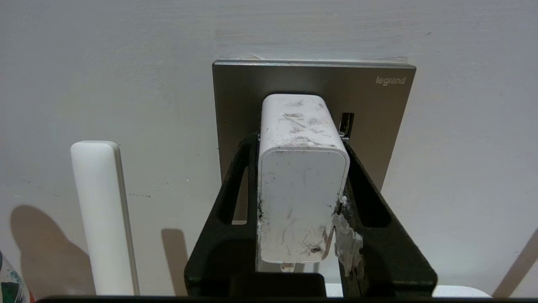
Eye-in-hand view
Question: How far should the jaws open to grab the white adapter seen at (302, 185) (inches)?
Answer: 1.2 in or so.

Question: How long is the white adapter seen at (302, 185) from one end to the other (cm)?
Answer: close to 7.1 cm

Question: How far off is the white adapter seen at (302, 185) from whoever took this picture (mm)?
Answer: It's roughly 93 mm from the lens.

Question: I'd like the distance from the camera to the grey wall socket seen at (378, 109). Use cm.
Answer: The grey wall socket seen at (378, 109) sits about 12.8 cm away.

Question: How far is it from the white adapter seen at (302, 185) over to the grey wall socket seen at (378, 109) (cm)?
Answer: It comes to 6.2 cm.

